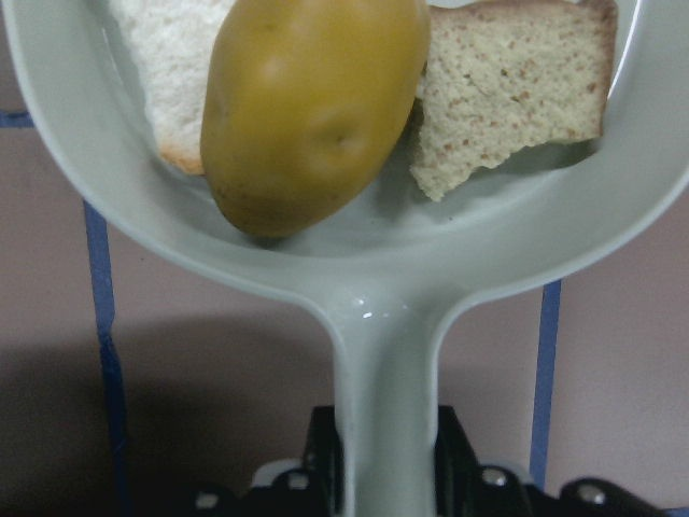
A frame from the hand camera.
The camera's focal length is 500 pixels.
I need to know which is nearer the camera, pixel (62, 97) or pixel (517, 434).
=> pixel (62, 97)
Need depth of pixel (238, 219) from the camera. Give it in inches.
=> 5.8
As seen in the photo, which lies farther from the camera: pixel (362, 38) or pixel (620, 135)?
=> pixel (620, 135)
